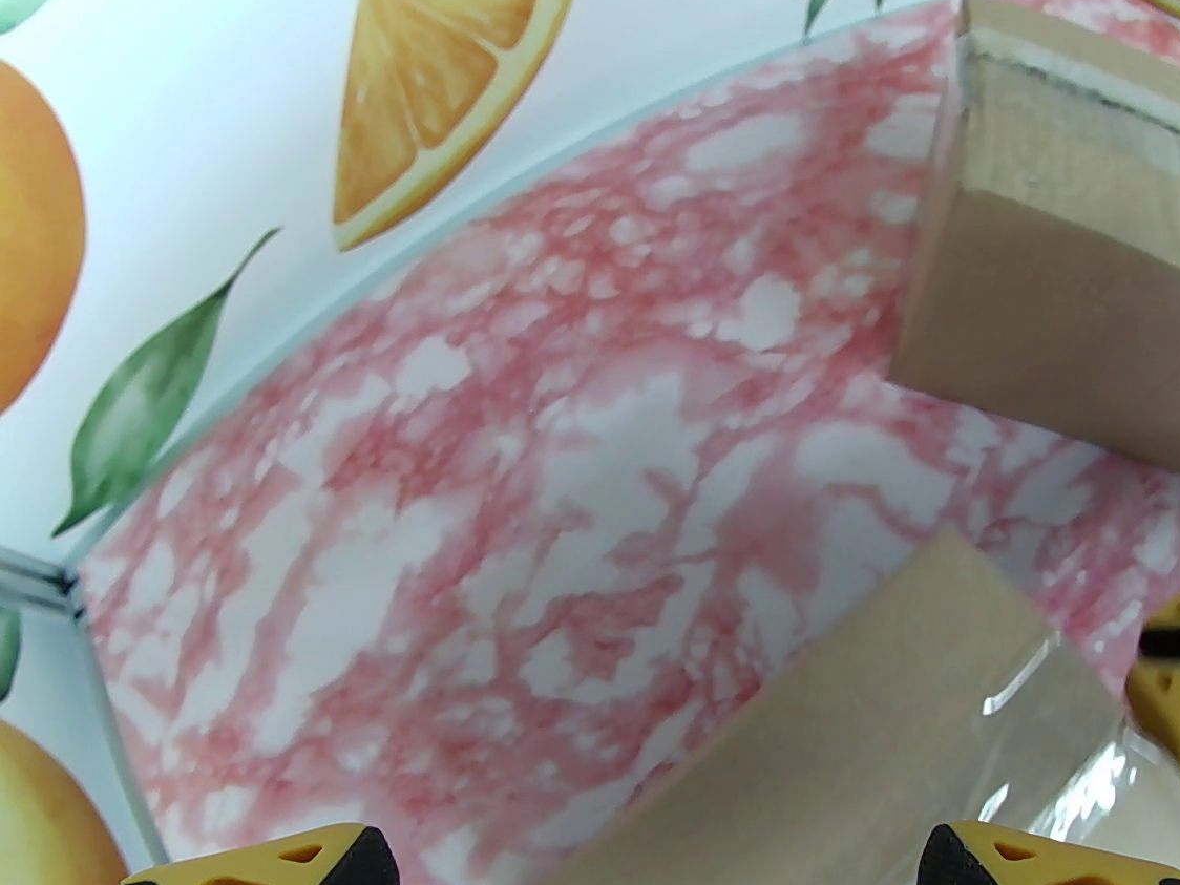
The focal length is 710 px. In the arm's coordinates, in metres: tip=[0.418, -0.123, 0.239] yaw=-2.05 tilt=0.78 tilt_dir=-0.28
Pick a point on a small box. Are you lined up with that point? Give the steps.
Small box: pixel (1131, 246)
Spot straight below the gripper: (673, 798)
Error right in the picture ~ 0.156 m
Error up in the picture ~ 0.151 m
Picture right, in the arm's axes = (cos(yaw), sin(yaw)) = (cos(-2.05), sin(-2.05)) = (-0.461, -0.887)
Picture up, in the arm's axes = (-sin(yaw), cos(yaw)) = (0.887, -0.461)
Move = error right * picture right + error up * picture up = 0.156 * (-0.461, -0.887) + 0.151 * (0.887, -0.461) = (0.062, -0.208) m
New position = tip + move = (0.418, -0.123) + (0.062, -0.208) = (0.480, -0.331) m
Length of the move = sqrt(0.062**2 + (-0.208)**2) = 0.217 m
Lined up (within 0.02 m)? 0.217 >= 0.02, so no
